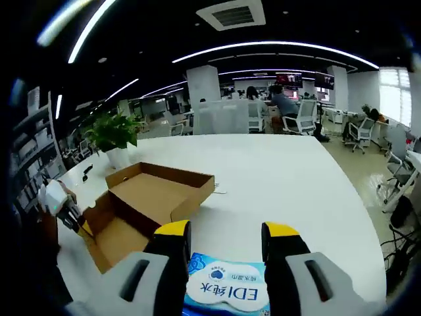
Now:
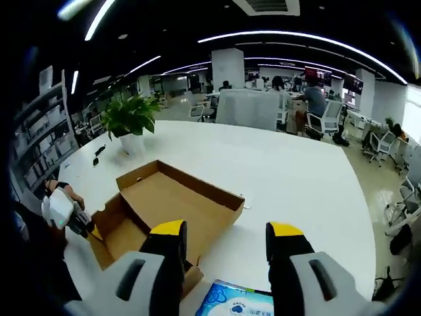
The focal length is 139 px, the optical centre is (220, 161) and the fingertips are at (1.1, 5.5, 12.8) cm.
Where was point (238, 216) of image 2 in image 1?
[211, 191]
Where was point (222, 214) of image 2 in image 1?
[196, 193]
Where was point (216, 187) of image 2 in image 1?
[190, 172]
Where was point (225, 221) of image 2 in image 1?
[198, 198]
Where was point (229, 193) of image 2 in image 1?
[201, 174]
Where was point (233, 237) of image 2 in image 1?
[212, 218]
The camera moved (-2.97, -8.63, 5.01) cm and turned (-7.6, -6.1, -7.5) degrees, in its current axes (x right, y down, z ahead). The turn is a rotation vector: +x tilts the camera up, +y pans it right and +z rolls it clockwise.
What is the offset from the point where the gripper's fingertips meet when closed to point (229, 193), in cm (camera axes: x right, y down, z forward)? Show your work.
Same point in image 1: (201, 174)
Lens distortion: small
Without the rotation = (201, 174) rotated by (7.6, 6.1, 7.5) degrees = (216, 154)
Parallax in y = 154 - 193 = -39 px
Pixels from centre = 154 - 161 = -7 px
Depth = (focal length * move down - pixels from centre * move ahead) / parallax = (139 * (-8.63) - (-7) * 5.01) / (-39) = (-1199.57 - (-35.07)) / (-39) = -1164.5 / (-39) = 29.9 cm
Right of the camera: about 2.1 cm
Down from the camera: about 7.0 cm
From the fingertips = (right, down, depth) - fingertips = (2.1, 7.0, 29.9) - (1.1, 5.5, 12.8) = (1.0, 1.5, 17.1) cm
Between the fingers? no
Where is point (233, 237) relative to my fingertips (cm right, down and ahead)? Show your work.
Same point in image 1: (212, 218)
Lens distortion: too large to triangulate
Depth by eye: about 29.5 cm
Right of the camera: about 3.3 cm
Down from the camera: about 18.4 cm
From the fingertips = (right, down, depth) - fingertips = (3.3, 18.4, 29.5) - (1.1, 5.5, 12.8) = (2.2, 12.9, 16.7) cm
Between the fingers? no
